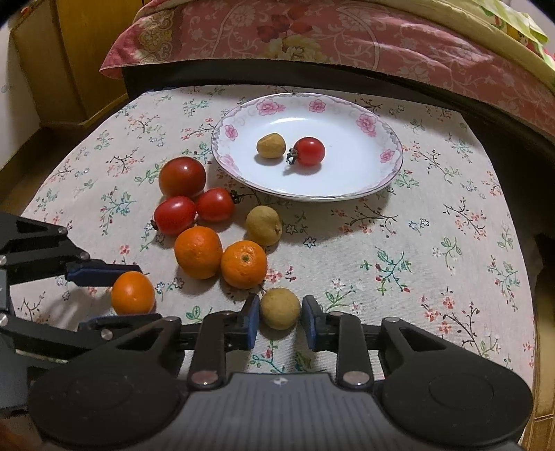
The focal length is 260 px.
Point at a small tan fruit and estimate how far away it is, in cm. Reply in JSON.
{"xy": [279, 307], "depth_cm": 14.2}
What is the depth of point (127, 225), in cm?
20.8
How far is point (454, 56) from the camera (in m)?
0.220
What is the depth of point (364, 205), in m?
0.223
